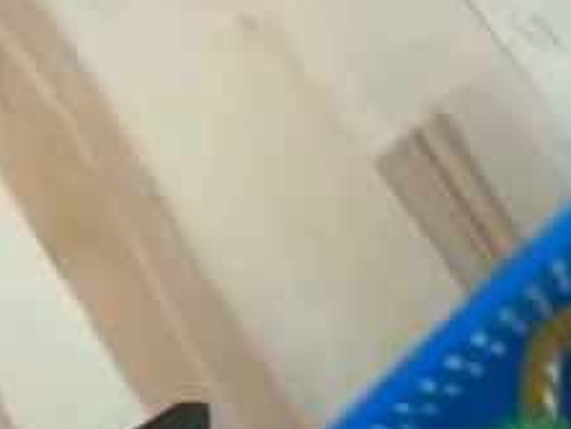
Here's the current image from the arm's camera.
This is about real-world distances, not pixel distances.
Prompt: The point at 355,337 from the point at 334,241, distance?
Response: Approx. 25 millimetres.

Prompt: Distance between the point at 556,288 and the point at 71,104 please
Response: Approx. 144 millimetres.

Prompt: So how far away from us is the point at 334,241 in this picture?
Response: Approx. 219 millimetres.

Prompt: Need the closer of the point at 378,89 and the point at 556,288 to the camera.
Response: The point at 556,288.

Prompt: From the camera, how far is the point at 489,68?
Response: Approx. 213 millimetres.

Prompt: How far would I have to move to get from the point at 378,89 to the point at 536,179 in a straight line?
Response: Approx. 47 millimetres.

